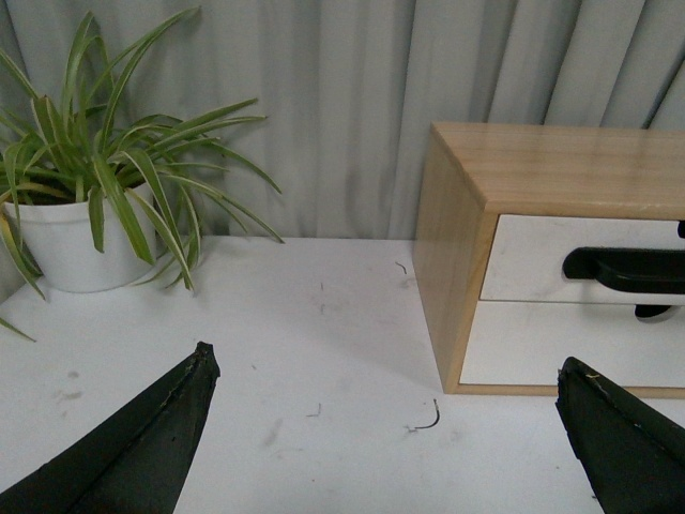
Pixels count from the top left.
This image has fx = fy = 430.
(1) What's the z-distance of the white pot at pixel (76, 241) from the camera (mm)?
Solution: 497 mm
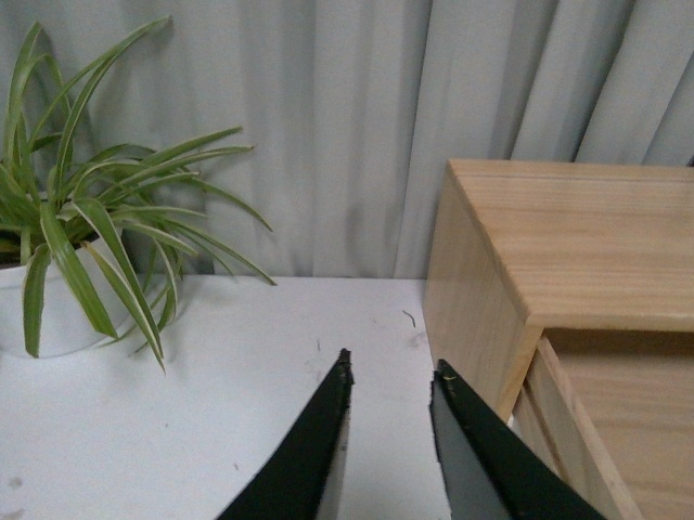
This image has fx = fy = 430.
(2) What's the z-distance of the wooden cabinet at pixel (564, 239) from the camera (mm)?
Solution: 319 mm
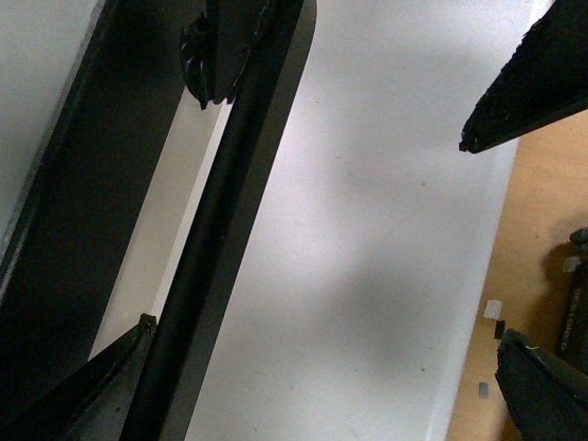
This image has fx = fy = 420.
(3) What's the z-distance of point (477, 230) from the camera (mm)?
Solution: 214 mm
